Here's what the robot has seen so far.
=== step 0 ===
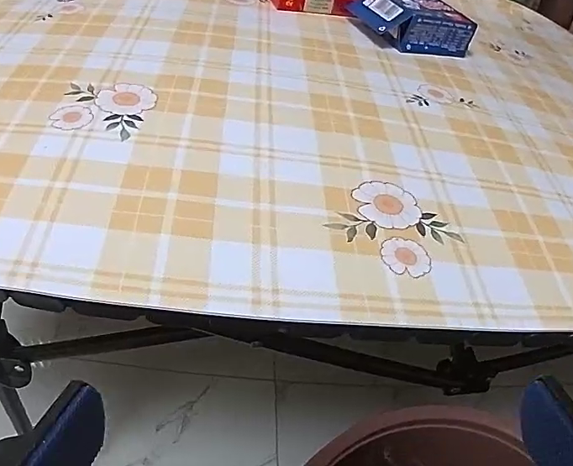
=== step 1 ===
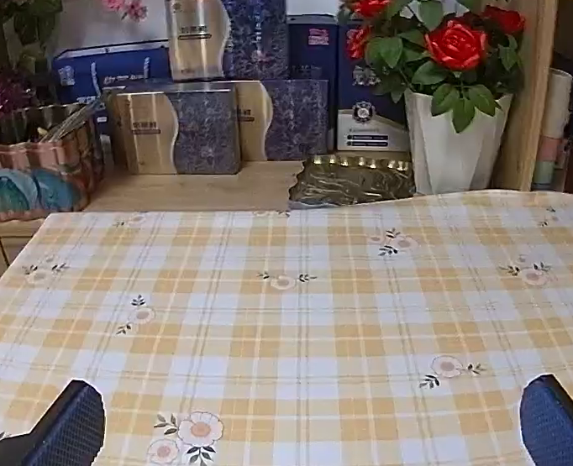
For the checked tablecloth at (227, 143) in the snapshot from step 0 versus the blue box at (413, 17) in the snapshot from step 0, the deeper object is the blue box.
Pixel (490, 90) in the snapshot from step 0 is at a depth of forty-three centimetres.
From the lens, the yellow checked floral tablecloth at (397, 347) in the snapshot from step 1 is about fifty centimetres away.
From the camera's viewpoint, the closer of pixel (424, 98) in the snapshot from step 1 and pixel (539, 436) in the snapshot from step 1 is pixel (539, 436) in the snapshot from step 1.
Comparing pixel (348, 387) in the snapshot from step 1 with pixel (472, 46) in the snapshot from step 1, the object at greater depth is pixel (472, 46) in the snapshot from step 1.
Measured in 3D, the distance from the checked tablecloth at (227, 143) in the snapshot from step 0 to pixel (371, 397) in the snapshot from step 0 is fifty-seven centimetres.
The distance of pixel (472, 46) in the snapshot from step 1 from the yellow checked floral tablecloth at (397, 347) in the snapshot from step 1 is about thirty-nine centimetres.
